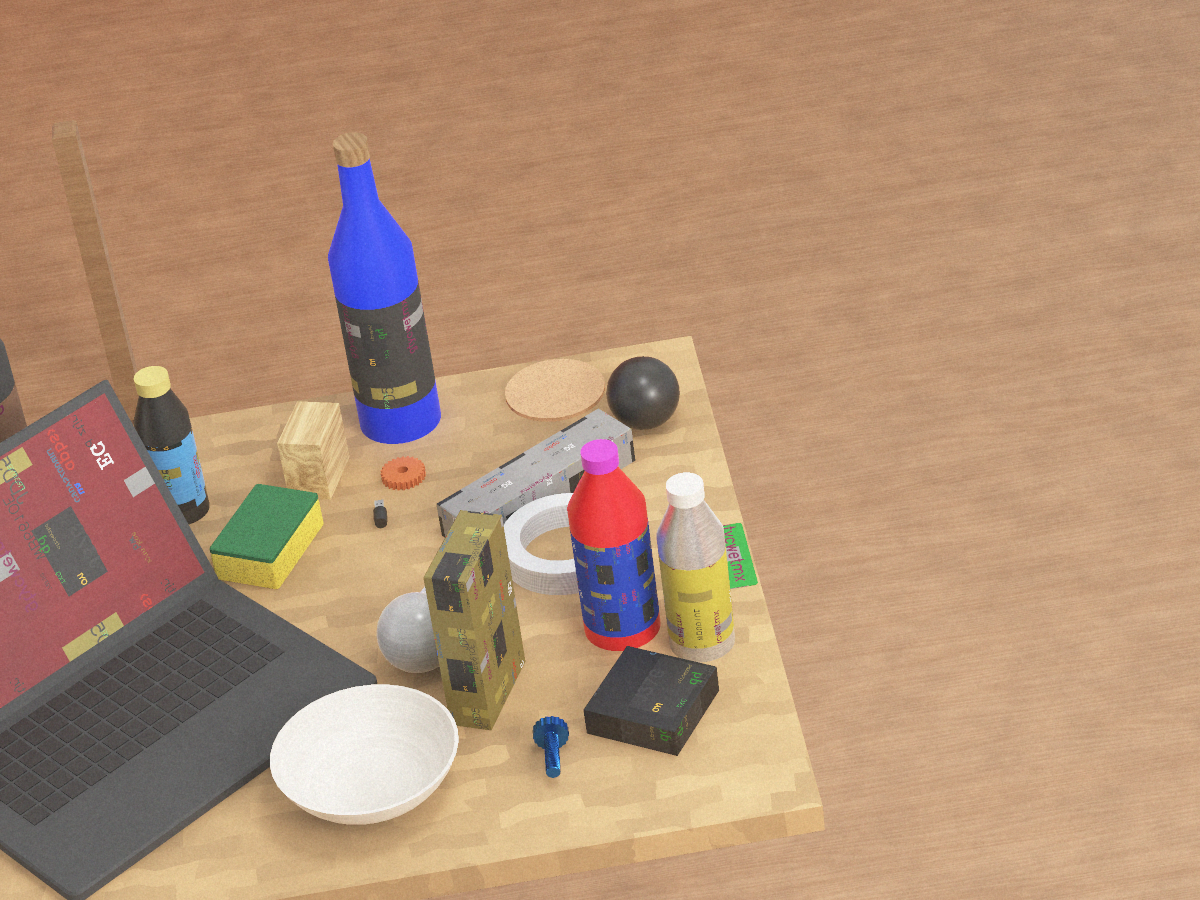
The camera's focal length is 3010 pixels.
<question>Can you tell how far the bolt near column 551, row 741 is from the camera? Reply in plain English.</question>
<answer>From the viewpoint of this photo, the bolt near column 551, row 741 is 7.8 feet away.</answer>
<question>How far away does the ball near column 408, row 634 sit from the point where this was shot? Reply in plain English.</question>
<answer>The camera sees the ball near column 408, row 634 at a depth of 8.1 feet.</answer>
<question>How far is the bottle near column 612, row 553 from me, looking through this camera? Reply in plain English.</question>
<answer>Looking through the camera, the bottle near column 612, row 553 is about 8.0 feet away.</answer>
